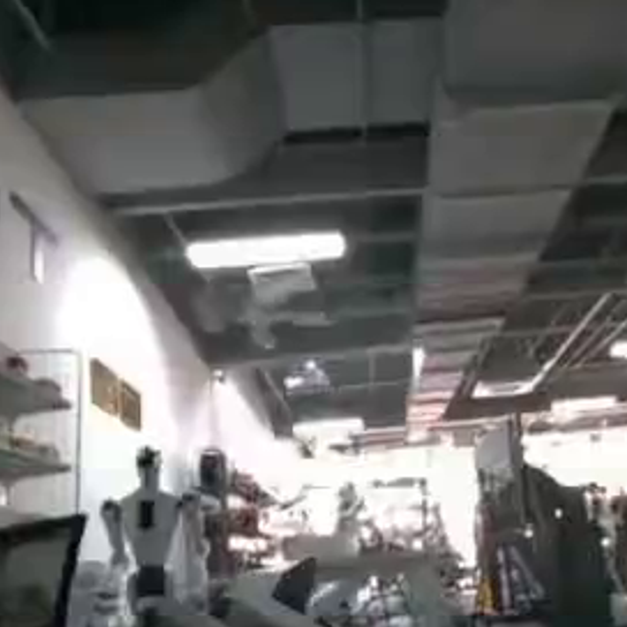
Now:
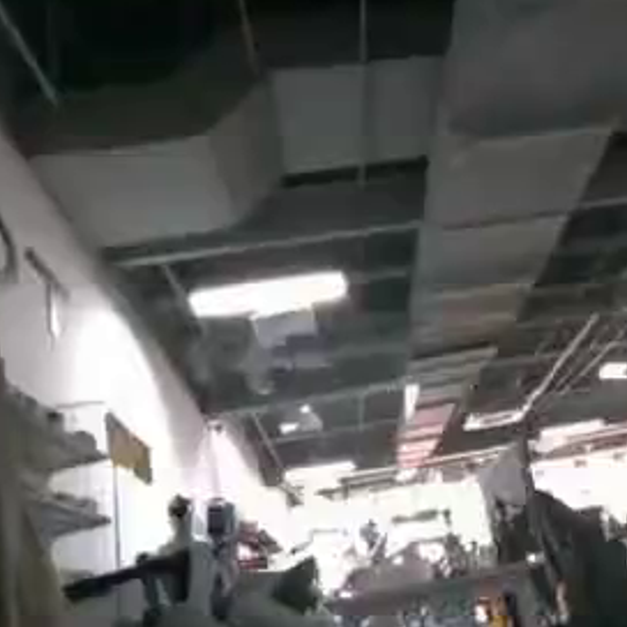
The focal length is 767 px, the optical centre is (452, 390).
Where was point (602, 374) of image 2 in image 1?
[614, 352]
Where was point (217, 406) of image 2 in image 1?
[222, 357]
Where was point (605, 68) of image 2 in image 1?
[603, 41]
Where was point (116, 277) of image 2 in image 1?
[114, 225]
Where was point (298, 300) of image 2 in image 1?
[298, 258]
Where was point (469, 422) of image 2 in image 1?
[477, 390]
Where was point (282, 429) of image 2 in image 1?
[288, 384]
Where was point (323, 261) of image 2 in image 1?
[324, 221]
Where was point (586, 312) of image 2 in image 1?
[599, 288]
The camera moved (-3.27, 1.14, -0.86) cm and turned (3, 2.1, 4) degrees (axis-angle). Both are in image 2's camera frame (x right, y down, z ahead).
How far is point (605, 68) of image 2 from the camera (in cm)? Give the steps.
Same point in image 1: (603, 41)
Lens distortion: small
With the camera's turn undone = (603, 41) rotated by (-3, -2.1, -4) degrees = (548, 82)
Disparity in x = 548 − 605 = -57 px
Pixels from centre = 548 − 452 = 96 px
Depth = (focal length × move right − pixels from centre × move ahead) / disparity = (767 × (-3.27) − 96 × (-0.86)) / (-57) = (-2508.09 − (-82.56)) / (-57) = -2425.53 / (-57) = 42.6 cm
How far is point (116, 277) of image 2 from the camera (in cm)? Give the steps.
Same point in image 1: (114, 225)
Lens distortion: small
With the camera's turn undone = (114, 225) rotated by (-3, -2.1, -4) degrees = (74, 289)
Disparity in x = 74 − 116 = -42 px
Pixels from centre = 74 − 452 = -378 px
Depth = (focal length × move right − pixels from centre × move ahead) / disparity = (767 × (-3.27) − (-378) × (-0.86)) / (-42) = (-2508.09 − 325.08) / (-42) = -2833.17 / (-42) = 67.5 cm
